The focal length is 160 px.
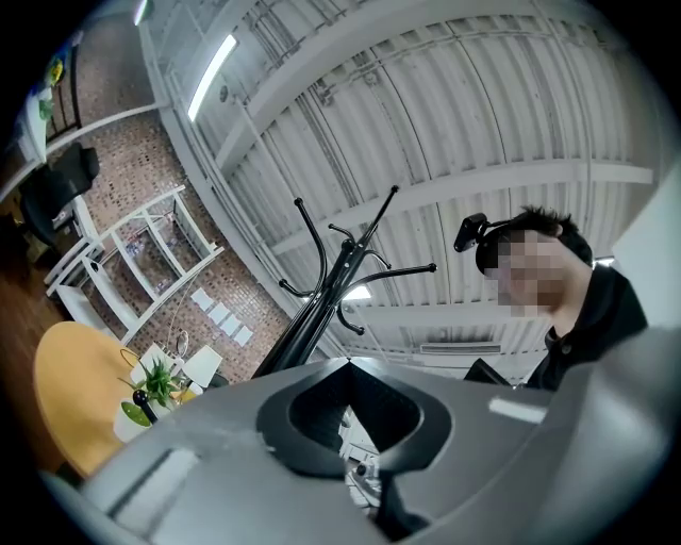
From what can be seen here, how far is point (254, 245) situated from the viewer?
2456 millimetres

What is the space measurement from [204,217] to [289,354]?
10.021ft

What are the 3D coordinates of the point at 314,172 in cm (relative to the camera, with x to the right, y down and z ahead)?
(-41.0, -129.5, 172.7)

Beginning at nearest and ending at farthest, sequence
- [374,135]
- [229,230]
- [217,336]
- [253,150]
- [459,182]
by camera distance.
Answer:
[459,182], [374,135], [253,150], [217,336], [229,230]

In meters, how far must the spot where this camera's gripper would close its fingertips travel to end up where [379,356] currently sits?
3.98

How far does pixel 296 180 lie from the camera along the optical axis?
1876 mm

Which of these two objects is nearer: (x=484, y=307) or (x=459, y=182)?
(x=459, y=182)

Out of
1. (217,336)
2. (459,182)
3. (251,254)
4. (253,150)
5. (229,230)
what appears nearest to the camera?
(459,182)

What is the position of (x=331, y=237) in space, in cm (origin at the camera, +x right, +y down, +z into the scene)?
(-23.8, -58.9, 226.0)

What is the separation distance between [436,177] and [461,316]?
1811 millimetres

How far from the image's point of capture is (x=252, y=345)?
8.179 ft

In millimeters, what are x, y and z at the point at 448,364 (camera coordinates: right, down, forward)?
(1968, 1686, 2619)

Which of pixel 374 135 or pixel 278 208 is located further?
pixel 278 208

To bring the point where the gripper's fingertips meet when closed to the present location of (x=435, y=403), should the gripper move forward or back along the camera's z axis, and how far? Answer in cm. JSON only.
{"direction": "back", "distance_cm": 5.7}

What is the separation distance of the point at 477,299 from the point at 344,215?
213.8 cm

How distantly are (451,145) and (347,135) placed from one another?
1.02 metres

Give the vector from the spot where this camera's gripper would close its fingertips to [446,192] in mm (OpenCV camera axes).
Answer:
(825, -789, 1026)

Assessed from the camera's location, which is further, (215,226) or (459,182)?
(215,226)

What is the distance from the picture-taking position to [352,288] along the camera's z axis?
13.26 inches

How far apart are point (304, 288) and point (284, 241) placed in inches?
52.72

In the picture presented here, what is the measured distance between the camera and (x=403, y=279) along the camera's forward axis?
224.0 cm

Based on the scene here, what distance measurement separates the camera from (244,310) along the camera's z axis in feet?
8.09

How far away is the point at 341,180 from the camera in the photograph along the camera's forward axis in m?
1.68

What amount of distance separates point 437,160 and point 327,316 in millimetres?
1727

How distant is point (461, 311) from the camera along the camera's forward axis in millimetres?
1990

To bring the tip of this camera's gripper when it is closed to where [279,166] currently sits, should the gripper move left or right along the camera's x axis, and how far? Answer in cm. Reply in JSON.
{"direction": "left", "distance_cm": 93.9}

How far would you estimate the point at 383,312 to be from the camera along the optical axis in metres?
2.69
